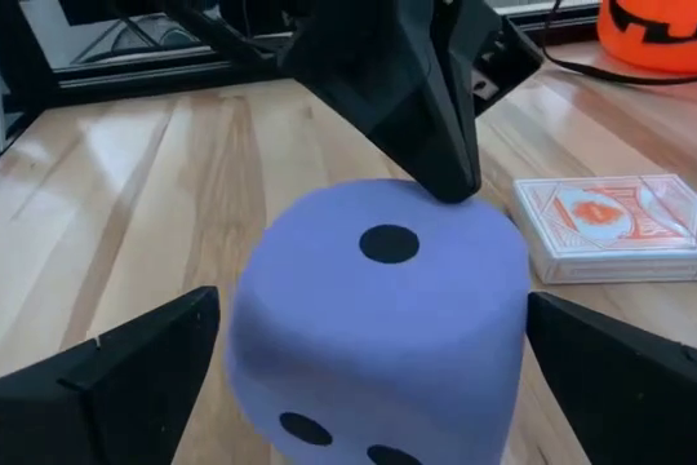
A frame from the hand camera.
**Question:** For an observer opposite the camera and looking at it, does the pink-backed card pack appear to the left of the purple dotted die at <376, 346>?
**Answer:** Yes

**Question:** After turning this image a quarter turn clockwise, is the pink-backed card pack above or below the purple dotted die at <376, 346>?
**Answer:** Below

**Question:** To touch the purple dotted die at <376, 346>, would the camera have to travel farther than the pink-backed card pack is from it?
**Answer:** No

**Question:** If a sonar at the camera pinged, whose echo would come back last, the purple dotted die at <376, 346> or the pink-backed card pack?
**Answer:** The pink-backed card pack

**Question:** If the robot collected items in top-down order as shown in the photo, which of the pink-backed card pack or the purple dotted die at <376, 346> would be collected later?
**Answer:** The purple dotted die

